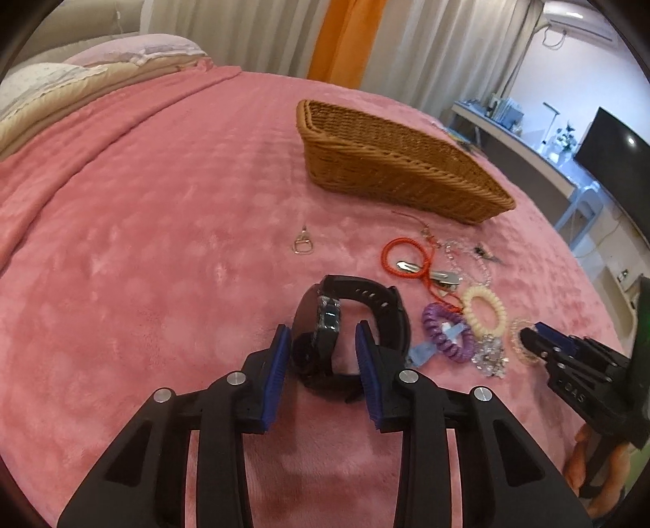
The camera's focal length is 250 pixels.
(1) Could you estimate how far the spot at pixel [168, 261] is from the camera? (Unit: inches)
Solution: 5.6 in
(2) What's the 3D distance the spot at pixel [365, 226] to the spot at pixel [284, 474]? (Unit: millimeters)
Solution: 196 mm
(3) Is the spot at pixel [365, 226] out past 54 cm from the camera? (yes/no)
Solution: No
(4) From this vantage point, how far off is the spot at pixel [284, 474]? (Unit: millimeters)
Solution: 82 mm
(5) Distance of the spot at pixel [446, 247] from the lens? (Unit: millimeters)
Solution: 232 mm
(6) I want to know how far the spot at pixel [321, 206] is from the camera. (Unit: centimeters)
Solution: 22.3 cm
